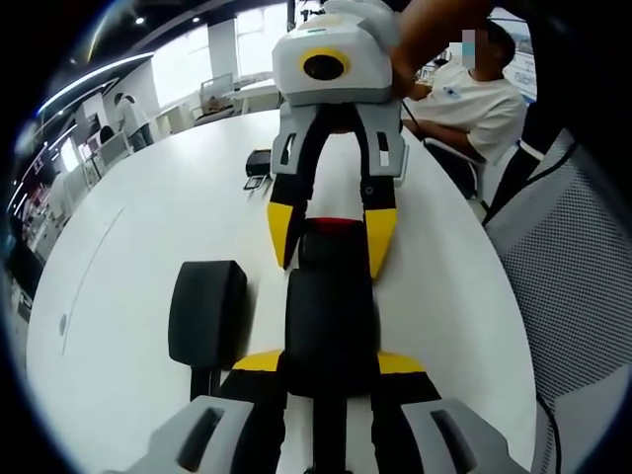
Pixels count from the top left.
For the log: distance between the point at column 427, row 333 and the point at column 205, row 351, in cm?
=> Around 15.0 cm.
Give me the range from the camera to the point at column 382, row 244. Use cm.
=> Around 13.9 cm.
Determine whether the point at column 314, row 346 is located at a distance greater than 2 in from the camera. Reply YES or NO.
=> YES.
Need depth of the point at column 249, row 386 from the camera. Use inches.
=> Around 2.7 in.
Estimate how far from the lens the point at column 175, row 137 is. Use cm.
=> Around 48.8 cm.
